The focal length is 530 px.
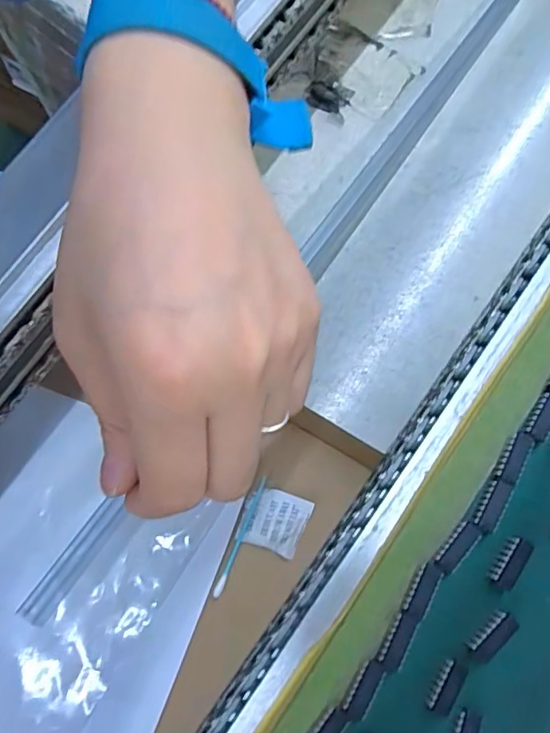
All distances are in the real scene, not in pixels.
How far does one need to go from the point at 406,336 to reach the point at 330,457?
0.305 feet

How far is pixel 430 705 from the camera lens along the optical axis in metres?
0.173

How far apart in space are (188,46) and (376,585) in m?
0.180

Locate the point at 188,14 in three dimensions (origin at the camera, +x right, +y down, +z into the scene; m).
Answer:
(-0.025, -0.098, 0.162)

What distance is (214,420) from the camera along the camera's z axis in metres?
0.145

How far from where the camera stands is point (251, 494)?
0.981ft

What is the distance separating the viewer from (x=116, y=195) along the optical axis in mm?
146

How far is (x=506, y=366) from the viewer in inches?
8.52

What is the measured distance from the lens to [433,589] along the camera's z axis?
18.0 cm

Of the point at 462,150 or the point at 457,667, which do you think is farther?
the point at 462,150

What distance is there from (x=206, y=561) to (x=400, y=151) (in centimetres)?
29.6

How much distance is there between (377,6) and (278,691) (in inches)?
17.72

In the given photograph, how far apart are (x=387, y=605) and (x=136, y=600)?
162 mm

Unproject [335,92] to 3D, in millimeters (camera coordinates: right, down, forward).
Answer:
(41, -186, 393)

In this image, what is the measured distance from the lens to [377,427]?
1.050ft

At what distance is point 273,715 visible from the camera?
177mm

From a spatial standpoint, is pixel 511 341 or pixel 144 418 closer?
pixel 144 418

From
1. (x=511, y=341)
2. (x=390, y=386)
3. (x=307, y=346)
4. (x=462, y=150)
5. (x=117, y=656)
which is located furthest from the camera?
(x=462, y=150)

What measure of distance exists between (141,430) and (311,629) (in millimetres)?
107

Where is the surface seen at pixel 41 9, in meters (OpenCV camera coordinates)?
(-0.260, -0.388, 0.631)

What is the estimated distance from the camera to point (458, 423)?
0.212 m

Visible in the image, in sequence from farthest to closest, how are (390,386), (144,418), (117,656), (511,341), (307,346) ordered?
(390,386), (117,656), (511,341), (307,346), (144,418)

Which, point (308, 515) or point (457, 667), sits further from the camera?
point (308, 515)
